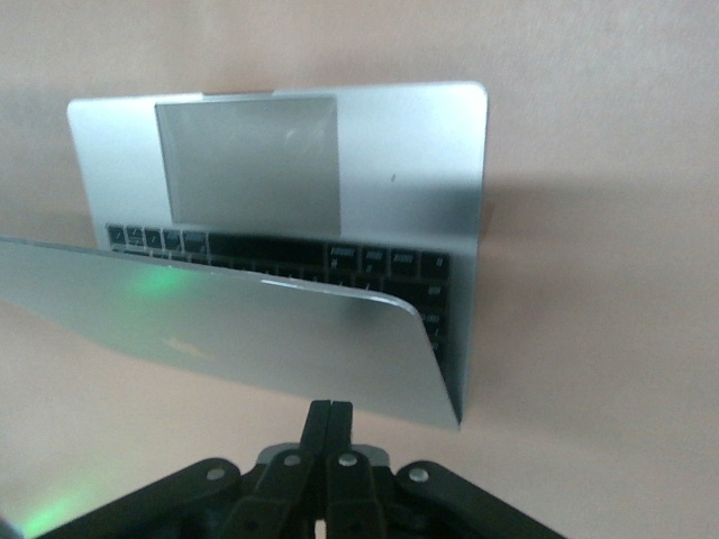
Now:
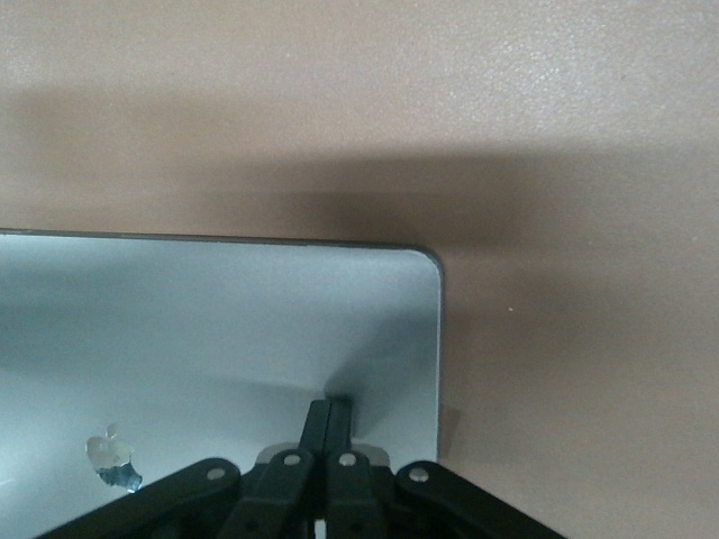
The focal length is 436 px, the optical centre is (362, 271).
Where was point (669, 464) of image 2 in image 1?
[625, 220]
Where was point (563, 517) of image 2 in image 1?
[558, 268]
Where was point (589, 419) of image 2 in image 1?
[576, 193]
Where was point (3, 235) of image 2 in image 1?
[188, 94]
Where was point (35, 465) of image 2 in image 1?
hidden
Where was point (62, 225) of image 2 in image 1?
[228, 86]
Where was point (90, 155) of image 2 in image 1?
[256, 33]
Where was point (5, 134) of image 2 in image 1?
[197, 23]
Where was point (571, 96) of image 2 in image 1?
out of view
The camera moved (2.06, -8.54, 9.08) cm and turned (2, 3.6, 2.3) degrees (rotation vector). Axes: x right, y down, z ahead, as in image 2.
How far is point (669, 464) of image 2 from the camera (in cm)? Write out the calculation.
Match in image 1: (625, 220)
Lens distortion: small
Without the rotation = (625, 220) rotated by (-2, -3.6, -2.3) degrees = (586, 227)
Parallax in y = 227 − 464 = -237 px
Pixels from centre = 227 − 271 = -44 px
Depth = (focal length × move down − pixels from centre × move ahead) ÷ parallax = (436 × (-8.54) − (-44) × 9.08) ÷ (-237) = (-3723.44 − (-399.52)) ÷ (-237) = -3323.92 ÷ (-237) = 14.0 cm
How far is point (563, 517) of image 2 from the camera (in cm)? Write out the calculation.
Match in image 1: (558, 268)
Lens distortion: small
Without the rotation = (558, 268) rotated by (-2, -3.6, -2.3) degrees = (526, 276)
Parallax in y = 276 − 517 = -241 px
Pixels from centre = 276 − 271 = 5 px
Depth = (focal length × move down − pixels from centre × move ahead) ÷ parallax = (436 × (-8.54) − 5 × 9.08) ÷ (-241) = (-3723.44 − 45.4) ÷ (-241) = -3768.84 ÷ (-241) = 15.6 cm
